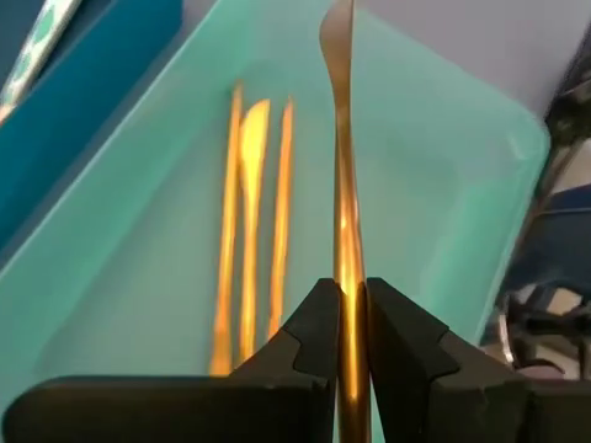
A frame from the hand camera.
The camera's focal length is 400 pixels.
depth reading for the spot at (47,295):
214 mm
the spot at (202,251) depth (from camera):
232 mm
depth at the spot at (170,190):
239 mm
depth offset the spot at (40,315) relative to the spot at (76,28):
-43 mm
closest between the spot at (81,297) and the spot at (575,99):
the spot at (81,297)
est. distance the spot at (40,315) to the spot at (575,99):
367 mm
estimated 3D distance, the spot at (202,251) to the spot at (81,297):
67 mm
